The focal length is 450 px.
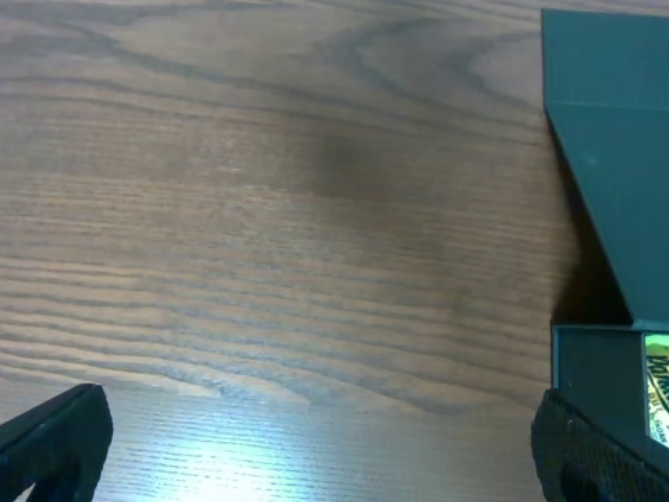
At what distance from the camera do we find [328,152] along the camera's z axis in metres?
0.324

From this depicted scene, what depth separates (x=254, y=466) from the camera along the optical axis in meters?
0.289

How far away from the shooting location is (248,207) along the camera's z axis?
0.315m

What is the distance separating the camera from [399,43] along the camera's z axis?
34.0 centimetres

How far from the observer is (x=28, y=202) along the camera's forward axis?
30.8cm

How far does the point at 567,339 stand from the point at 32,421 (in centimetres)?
30.2

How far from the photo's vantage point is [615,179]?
29.5cm

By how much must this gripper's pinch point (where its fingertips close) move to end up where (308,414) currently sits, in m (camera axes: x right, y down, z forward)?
(-0.013, 0.074, 0.201)

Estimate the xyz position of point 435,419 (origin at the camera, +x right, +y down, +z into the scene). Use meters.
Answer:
(0.066, 0.111, 0.300)

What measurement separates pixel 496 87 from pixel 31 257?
1.162ft

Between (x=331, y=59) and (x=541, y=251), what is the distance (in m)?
0.206

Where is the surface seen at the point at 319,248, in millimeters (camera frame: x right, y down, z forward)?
(-10, -1, 313)

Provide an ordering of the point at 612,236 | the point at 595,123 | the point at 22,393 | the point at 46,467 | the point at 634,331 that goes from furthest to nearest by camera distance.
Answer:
the point at 595,123 > the point at 22,393 > the point at 612,236 > the point at 634,331 > the point at 46,467

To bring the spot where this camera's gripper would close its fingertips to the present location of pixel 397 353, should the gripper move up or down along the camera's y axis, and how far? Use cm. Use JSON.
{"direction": "down", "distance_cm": 3.5}

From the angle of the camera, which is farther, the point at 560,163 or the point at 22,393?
the point at 560,163

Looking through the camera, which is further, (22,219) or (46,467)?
(22,219)

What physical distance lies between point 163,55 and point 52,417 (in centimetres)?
31.9

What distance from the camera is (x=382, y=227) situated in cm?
31.8

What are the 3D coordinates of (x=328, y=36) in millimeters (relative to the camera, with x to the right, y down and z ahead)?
(-5, -160, 339)

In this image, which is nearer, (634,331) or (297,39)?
(634,331)

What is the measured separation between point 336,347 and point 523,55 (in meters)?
0.258

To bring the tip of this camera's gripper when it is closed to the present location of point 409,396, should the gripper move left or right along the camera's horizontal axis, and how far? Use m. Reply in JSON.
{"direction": "right", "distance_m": 0.053}

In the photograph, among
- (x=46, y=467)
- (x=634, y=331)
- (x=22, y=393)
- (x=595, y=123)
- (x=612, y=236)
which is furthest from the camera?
(x=595, y=123)

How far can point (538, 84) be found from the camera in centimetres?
34.1

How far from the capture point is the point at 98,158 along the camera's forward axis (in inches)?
12.42

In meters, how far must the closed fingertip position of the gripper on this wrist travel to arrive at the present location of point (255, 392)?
0.215

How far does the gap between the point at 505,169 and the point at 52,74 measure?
338 millimetres
